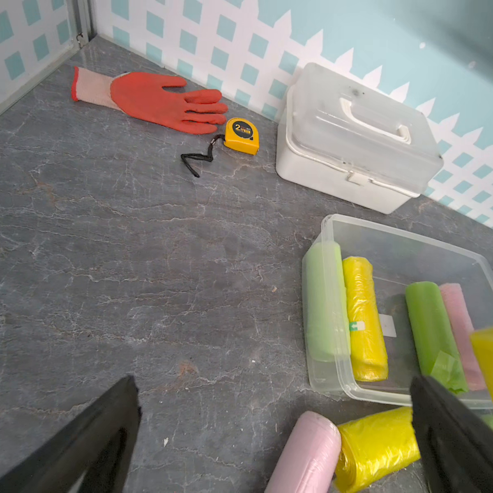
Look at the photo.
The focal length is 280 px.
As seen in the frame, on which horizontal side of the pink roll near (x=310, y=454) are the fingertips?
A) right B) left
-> B) left
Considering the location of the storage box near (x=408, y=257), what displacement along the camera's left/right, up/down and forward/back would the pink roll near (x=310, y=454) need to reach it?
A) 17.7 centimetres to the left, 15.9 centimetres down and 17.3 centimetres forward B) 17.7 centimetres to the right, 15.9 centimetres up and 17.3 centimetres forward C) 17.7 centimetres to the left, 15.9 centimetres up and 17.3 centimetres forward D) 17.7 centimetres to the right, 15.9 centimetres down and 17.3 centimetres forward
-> B) 17.7 centimetres to the right, 15.9 centimetres up and 17.3 centimetres forward
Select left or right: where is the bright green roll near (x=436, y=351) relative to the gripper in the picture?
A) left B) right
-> B) right
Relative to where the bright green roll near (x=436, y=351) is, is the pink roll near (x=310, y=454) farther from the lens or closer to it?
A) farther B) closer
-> B) closer
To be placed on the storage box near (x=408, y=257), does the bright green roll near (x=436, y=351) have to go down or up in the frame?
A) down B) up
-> B) up
